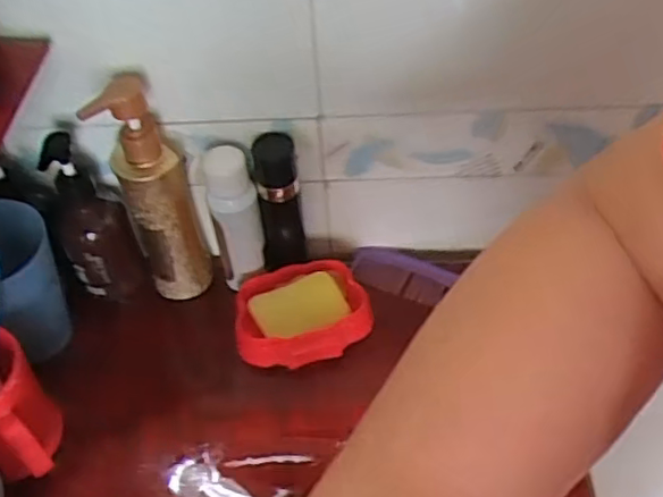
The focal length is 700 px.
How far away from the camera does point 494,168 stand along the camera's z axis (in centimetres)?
61.3

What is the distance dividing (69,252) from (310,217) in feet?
0.710

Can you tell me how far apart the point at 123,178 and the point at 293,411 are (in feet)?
0.807

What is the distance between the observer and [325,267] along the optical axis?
2.119 ft

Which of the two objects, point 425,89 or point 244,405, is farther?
point 244,405

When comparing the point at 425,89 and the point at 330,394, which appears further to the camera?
the point at 330,394

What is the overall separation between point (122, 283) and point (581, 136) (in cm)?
42.2

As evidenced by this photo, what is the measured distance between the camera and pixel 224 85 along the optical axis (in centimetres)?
55.2

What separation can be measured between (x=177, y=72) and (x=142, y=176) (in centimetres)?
8.6

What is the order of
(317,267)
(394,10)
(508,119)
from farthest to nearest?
(317,267) > (508,119) > (394,10)

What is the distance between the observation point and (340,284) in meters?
0.639

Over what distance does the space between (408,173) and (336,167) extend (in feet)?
0.208

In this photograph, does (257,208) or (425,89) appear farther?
(257,208)

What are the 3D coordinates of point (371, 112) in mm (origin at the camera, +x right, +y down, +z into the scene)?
(33, -110, 567)

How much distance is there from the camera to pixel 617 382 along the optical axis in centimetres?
29.0

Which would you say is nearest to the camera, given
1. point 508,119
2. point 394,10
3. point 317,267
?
point 394,10

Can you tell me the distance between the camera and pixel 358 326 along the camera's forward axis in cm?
61.2

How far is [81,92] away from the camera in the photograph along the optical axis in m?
0.561

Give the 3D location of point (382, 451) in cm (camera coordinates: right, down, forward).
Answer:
(2.0, 7.9, 27.4)

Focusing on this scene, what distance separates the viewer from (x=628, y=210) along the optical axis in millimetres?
295

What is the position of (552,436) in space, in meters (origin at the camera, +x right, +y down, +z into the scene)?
(0.088, 0.075, 0.279)

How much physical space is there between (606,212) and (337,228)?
1.271ft

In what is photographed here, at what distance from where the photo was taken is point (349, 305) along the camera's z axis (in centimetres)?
62.8
